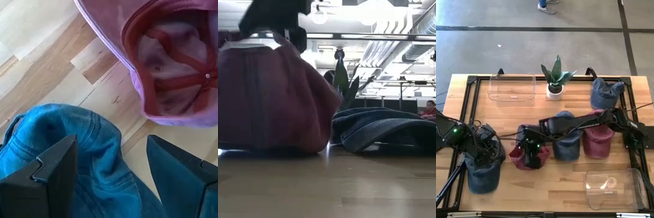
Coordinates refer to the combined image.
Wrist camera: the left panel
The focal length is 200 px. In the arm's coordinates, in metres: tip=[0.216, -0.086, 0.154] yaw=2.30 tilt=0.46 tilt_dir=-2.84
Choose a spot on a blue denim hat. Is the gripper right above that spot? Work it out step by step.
Blue denim hat: pixel (100, 148)
Where the gripper would land: (90, 135)
Offset right in the picture ≈ 0.012 m
Offset up in the picture ≈ -0.015 m
Picture right, in the arm's axes = (cos(yaw), sin(yaw)) = (cos(2.30), sin(2.30)) = (-0.666, 0.746)
Picture up, in the arm's axes = (-sin(yaw), cos(yaw)) = (-0.746, -0.666)
Move = offset right × picture right + offset up × picture up = 0.012 × (-0.666, 0.746) + (-0.015) × (-0.746, -0.666) = (0.003, 0.019) m
Goal = tip + move = (0.216, -0.086) + (0.003, 0.019) = (0.219, -0.067) m
Distance to move = √(0.003² + 0.019²) = 0.019 m
Lined up (within 0.02 m)? 0.019 < 0.02, so yes
